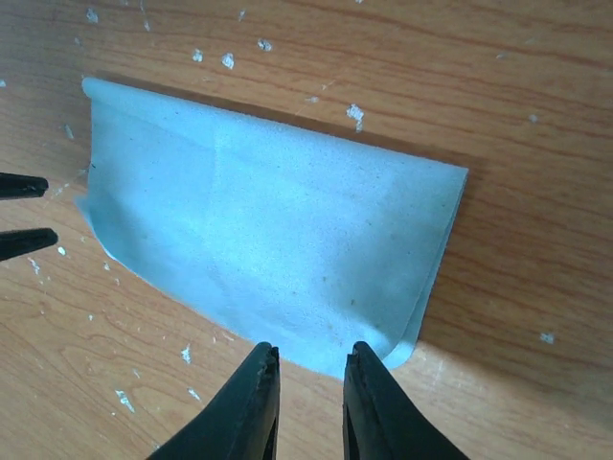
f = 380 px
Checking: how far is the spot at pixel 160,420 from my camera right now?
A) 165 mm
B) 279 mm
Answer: A
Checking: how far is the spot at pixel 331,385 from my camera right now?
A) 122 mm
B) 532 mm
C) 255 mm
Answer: A
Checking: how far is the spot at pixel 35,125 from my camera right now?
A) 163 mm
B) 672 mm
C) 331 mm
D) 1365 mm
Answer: A
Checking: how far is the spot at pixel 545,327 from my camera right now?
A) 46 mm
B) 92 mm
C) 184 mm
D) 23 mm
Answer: B
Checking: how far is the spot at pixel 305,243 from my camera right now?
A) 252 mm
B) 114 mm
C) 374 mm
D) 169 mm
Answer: B
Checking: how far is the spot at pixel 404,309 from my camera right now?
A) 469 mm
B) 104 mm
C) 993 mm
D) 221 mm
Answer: B
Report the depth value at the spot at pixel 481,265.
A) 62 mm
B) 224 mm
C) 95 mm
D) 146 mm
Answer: C
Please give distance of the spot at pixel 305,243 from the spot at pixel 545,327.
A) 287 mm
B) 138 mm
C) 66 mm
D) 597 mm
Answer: C
